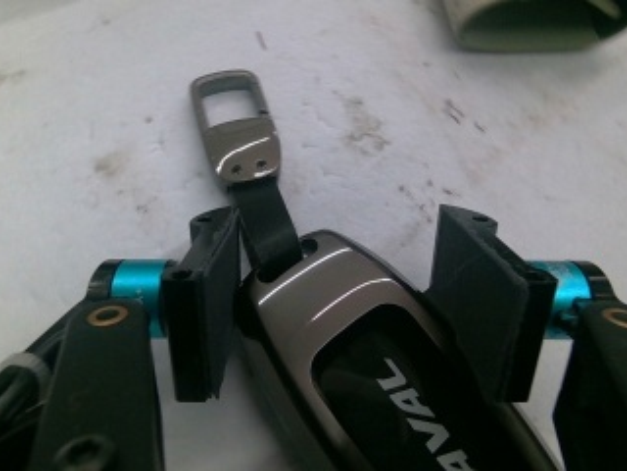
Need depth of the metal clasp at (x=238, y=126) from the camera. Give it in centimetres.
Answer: 11.8
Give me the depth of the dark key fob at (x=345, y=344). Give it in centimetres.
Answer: 8.3
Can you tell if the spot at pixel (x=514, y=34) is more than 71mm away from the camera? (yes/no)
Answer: Yes
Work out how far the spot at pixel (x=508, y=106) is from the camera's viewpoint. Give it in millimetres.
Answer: 141
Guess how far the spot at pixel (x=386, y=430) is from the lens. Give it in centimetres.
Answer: 7.7
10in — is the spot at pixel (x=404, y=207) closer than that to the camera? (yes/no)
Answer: Yes
